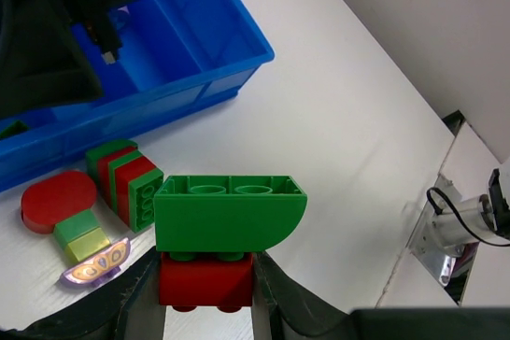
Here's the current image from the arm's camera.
How far is the green curved brick at (205, 214) located from the blue tray at (191, 21)?
(1) 44.2 cm (2) 62.8 cm (3) 89.4 cm (4) 127.1 cm
1
What size is the green curved brick at (205, 214) along its longest edge?
(1) 4.6 cm (2) 2.1 cm
1
How much distance separates the camera from the blue tray at (191, 21)?
(1) 47.8 cm (2) 67.1 cm (3) 34.0 cm
1
